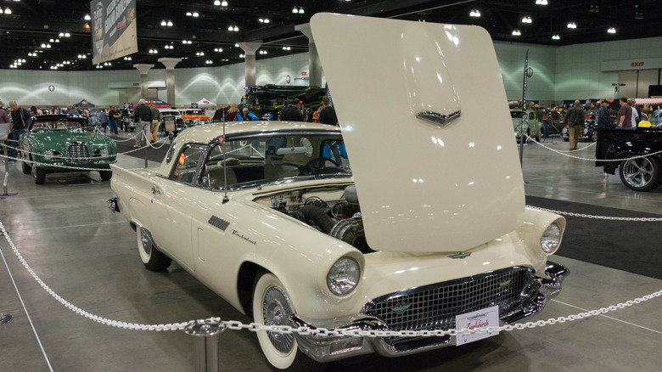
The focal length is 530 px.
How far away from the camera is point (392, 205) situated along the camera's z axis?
3.11 m

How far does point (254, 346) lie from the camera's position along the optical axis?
354 cm

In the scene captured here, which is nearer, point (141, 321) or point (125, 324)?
point (125, 324)

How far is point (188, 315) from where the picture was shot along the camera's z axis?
13.3 ft

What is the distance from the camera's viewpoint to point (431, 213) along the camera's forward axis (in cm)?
314

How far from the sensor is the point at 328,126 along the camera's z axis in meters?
4.85

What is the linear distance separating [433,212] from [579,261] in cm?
307

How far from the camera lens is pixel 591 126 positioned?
75.1ft

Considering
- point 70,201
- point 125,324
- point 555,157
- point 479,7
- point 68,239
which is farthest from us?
point 479,7

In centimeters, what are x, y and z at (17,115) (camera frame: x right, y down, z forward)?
(-815, -182, 1384)

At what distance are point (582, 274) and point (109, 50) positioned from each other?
1337cm

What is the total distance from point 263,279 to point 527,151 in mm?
17552

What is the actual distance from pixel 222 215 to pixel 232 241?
10.9 inches

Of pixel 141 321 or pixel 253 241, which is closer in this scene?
pixel 253 241

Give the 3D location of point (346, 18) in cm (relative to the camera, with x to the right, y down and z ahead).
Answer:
(10, -108, 344)

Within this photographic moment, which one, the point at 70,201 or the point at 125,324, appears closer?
the point at 125,324

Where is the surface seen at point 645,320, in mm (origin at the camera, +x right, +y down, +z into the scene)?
(2361, 1010, 4000)

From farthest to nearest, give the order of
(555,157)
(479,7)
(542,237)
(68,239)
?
(479,7) → (555,157) → (68,239) → (542,237)

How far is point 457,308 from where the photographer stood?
9.87 feet

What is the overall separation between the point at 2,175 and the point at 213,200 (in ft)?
40.1

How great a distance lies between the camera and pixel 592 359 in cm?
336

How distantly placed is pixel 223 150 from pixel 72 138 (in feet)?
28.6

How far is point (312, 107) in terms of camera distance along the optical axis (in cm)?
2597
